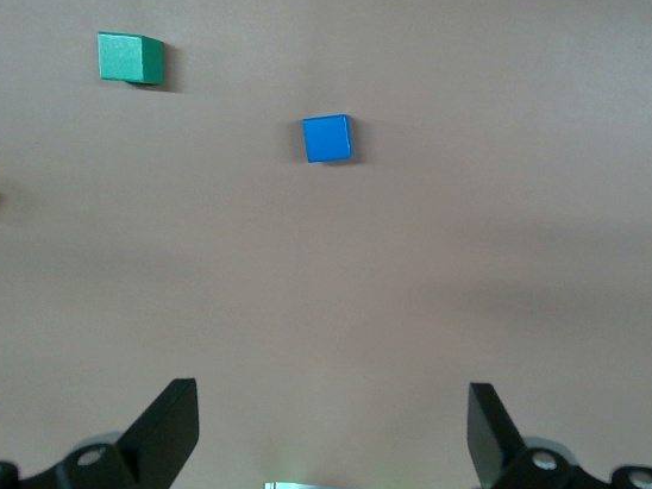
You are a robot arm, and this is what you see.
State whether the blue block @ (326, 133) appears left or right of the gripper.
left
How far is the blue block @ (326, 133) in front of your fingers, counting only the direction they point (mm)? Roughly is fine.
373
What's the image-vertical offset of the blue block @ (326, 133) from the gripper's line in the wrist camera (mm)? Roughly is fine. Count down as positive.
-121
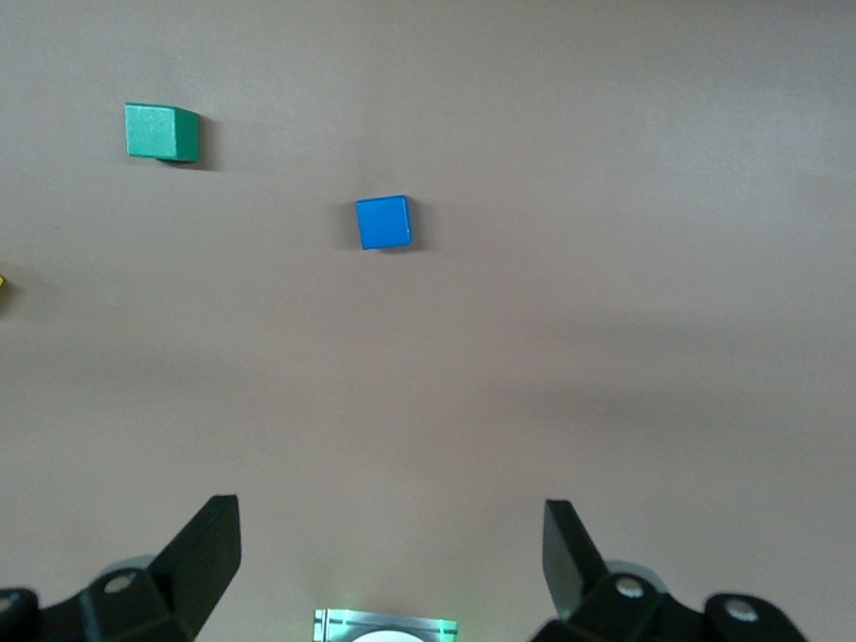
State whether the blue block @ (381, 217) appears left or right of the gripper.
left
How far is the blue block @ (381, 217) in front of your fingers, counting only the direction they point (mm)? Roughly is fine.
372
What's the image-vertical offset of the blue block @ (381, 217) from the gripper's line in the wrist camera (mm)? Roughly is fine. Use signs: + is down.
-124
